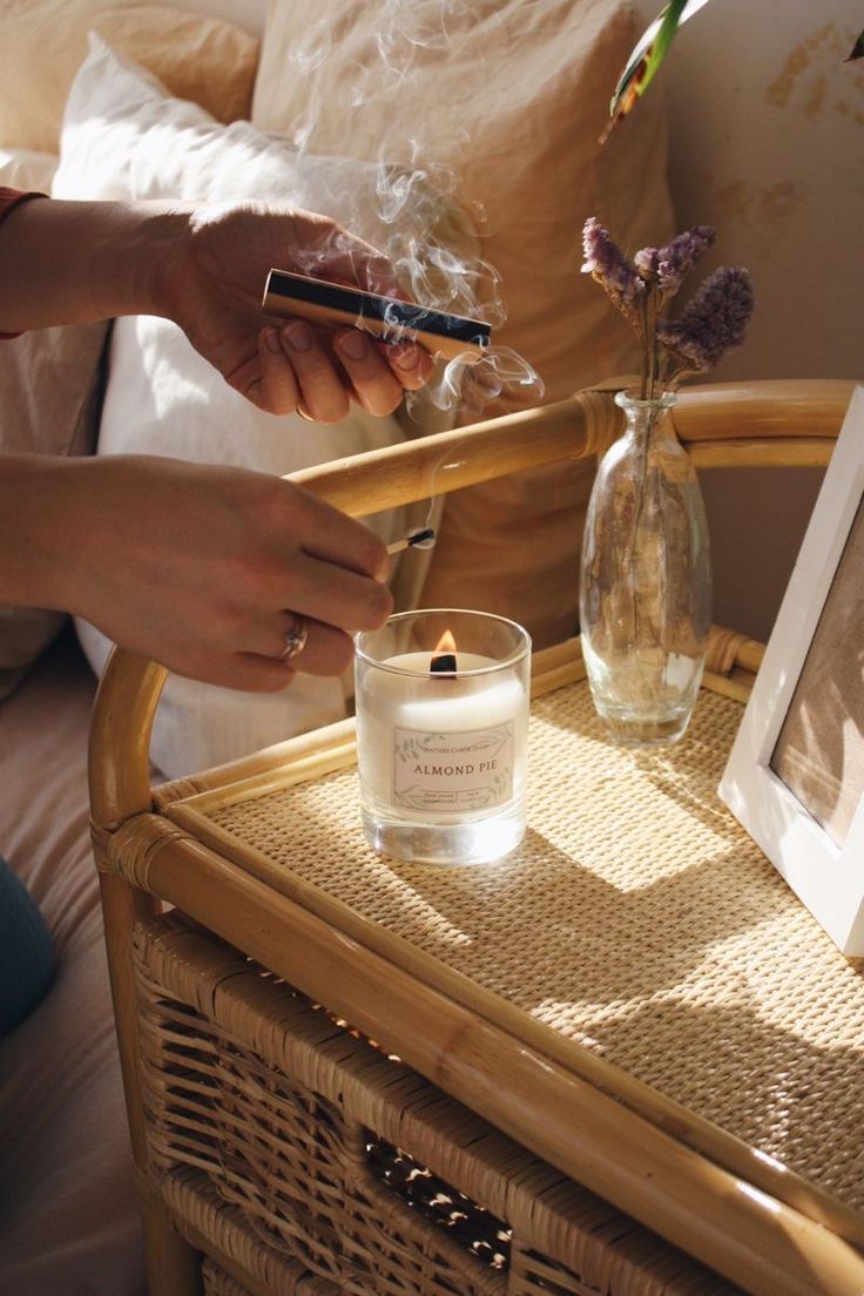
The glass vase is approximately 2.3 in in width.
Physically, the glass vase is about 6.1 in in length.
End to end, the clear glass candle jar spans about 4.1 in.
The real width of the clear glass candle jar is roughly 2.7 in.
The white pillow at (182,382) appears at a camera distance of 46.0 in.
